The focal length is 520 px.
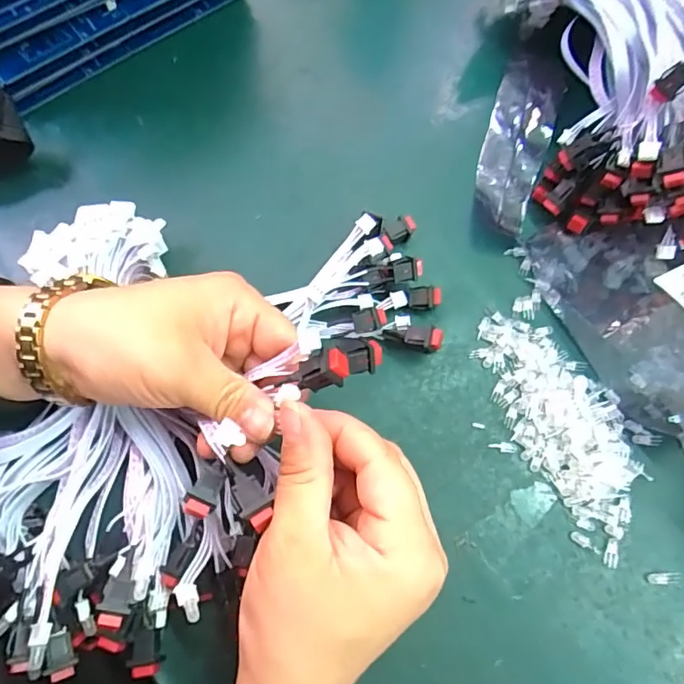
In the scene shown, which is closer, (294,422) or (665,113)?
(294,422)

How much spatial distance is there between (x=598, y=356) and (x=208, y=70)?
323mm

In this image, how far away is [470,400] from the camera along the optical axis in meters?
0.307

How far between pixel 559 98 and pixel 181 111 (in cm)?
26.3

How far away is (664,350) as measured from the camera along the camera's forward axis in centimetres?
31.6

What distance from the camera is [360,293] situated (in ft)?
1.013

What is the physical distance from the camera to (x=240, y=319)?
231mm

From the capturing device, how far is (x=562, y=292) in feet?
1.072

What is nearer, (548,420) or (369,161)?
(548,420)

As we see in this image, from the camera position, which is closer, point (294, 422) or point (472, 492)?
point (294, 422)

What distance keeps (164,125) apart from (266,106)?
71 mm

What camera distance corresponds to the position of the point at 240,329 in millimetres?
232

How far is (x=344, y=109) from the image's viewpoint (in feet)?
1.169

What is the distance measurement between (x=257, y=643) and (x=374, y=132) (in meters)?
0.305

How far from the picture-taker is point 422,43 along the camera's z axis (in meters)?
0.377

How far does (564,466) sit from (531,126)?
0.231 m

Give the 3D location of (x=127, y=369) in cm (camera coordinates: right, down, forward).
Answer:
(-8.6, 1.1, 21.0)

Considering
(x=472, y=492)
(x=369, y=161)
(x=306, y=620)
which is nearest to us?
(x=306, y=620)

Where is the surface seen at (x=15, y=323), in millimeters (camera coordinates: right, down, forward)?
(-142, -8, 227)

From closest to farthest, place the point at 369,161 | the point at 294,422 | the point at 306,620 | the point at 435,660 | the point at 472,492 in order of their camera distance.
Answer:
the point at 306,620, the point at 294,422, the point at 435,660, the point at 472,492, the point at 369,161

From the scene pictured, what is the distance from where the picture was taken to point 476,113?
0.364 metres

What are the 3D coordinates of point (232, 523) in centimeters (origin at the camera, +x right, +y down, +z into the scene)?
(-5.6, 9.4, 26.8)

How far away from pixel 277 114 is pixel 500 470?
0.272 metres
